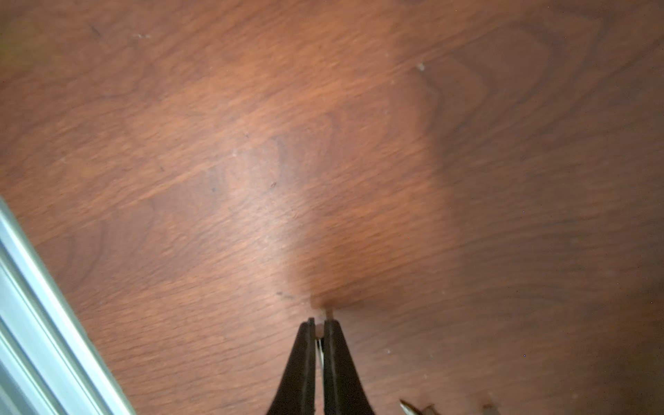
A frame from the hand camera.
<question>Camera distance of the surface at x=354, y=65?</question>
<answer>76 mm</answer>
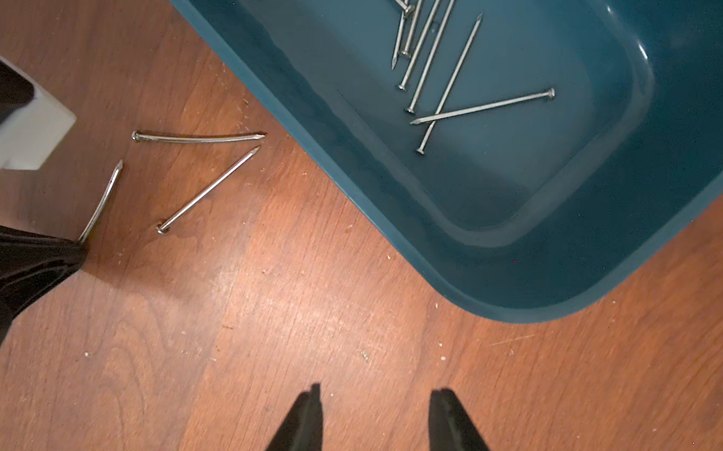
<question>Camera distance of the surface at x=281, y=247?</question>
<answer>207 mm</answer>
